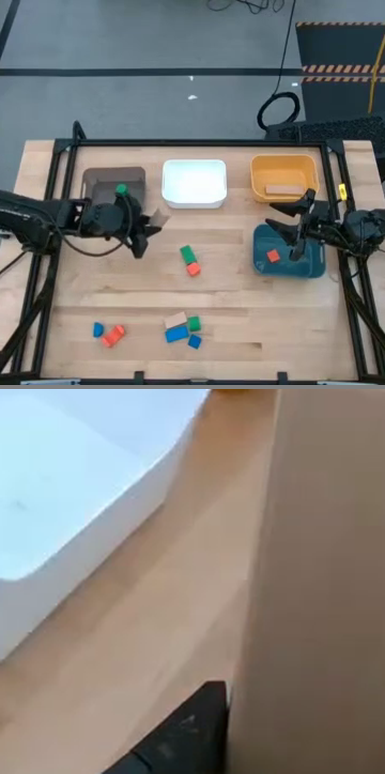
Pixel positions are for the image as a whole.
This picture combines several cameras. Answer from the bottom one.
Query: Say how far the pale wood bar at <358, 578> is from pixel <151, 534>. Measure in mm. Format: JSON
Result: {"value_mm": 252}
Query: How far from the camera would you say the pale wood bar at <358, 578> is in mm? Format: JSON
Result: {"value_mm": 79}
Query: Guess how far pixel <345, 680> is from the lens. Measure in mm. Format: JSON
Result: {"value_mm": 82}
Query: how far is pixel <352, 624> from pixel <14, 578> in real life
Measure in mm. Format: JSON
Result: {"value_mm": 158}
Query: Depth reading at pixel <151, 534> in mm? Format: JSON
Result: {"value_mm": 325}
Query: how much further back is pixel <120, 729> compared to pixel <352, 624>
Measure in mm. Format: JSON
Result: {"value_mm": 172}
